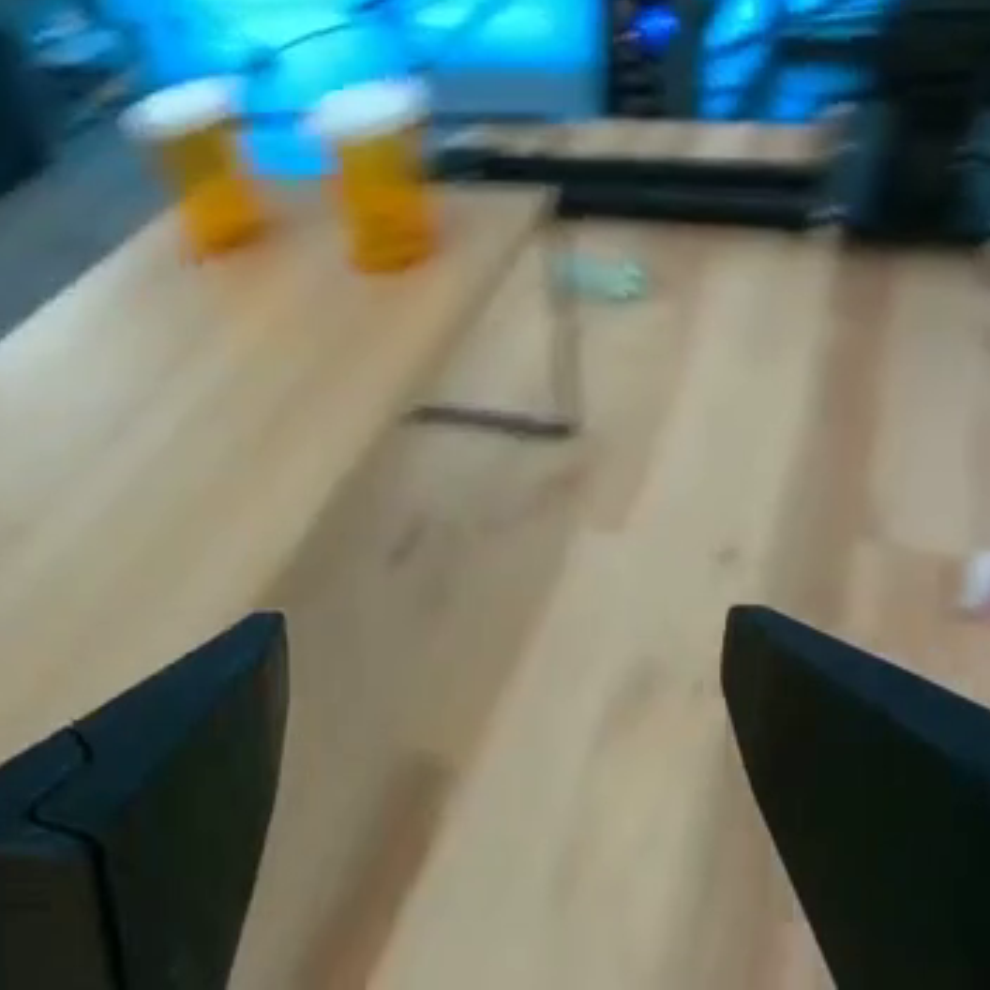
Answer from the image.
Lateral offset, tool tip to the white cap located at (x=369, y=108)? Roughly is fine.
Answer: Left by 0.03 metres
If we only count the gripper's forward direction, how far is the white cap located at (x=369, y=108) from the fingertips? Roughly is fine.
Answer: About 0.30 metres
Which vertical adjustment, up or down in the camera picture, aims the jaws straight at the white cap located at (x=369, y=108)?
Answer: Up
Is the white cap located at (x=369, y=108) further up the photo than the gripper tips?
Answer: Yes
